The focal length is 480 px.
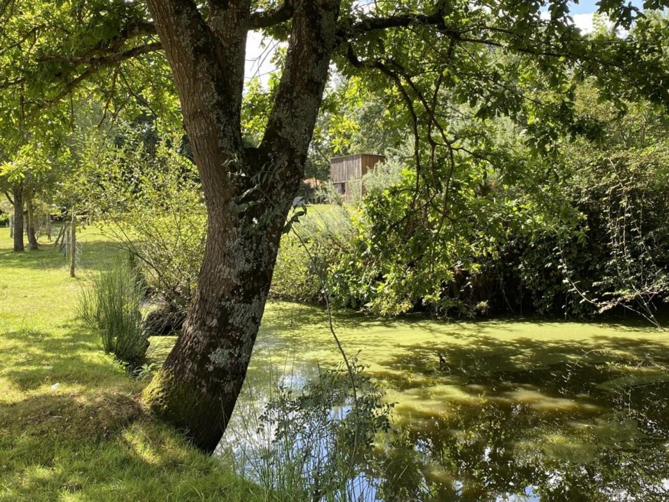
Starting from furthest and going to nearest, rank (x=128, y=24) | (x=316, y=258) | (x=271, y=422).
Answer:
(x=128, y=24)
(x=271, y=422)
(x=316, y=258)

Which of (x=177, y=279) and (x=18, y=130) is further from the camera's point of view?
(x=177, y=279)

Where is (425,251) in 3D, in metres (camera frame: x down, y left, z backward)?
(0.01, -0.99, -5.18)

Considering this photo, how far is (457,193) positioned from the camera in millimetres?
5234

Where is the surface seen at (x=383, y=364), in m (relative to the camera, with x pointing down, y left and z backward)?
(1.57, -0.68, -6.59)

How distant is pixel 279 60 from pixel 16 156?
415 centimetres

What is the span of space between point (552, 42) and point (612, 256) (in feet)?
19.0

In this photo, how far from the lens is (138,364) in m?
5.50

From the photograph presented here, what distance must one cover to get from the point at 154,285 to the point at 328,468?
6590mm

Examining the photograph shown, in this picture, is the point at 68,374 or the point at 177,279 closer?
the point at 68,374

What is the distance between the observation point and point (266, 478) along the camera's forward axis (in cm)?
261

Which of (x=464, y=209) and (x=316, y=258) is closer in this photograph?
(x=316, y=258)

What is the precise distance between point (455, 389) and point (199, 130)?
165 inches

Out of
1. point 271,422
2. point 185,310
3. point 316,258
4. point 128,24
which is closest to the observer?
point 316,258

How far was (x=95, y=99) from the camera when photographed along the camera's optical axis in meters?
6.70

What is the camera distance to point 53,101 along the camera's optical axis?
4969 millimetres

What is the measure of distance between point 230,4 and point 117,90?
13.1 feet

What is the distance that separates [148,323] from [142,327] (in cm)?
135

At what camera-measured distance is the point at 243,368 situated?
3.27 meters

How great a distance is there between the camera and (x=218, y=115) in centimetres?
317

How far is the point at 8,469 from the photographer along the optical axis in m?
2.72

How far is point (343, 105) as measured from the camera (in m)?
6.83

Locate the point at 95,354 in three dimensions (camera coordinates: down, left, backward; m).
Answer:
(1.11, 2.56, -5.11)
